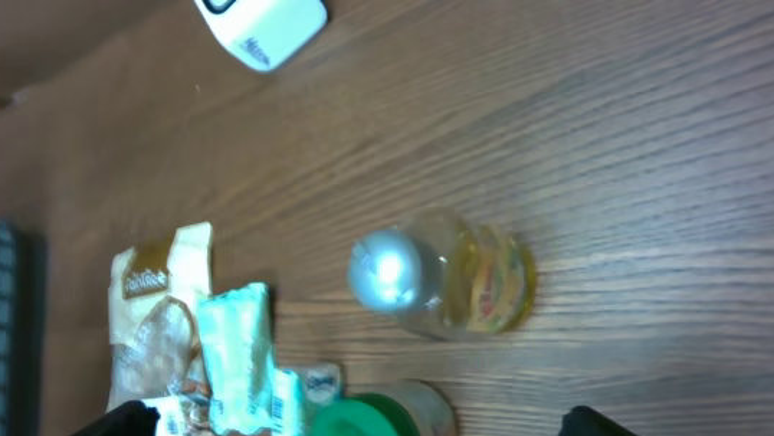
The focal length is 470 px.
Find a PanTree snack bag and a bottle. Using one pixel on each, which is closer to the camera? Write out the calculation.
PanTree snack bag: pixel (161, 271), depth ≈ 46.1 cm
Bottle: pixel (442, 274), depth ≈ 18.2 cm
Depths: 18.2 < 46.1
Answer: bottle
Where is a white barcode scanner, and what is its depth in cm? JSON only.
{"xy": [261, 28], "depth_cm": 39.4}
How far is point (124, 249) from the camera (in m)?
0.54
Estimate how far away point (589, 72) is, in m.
0.30
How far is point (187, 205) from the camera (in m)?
0.49
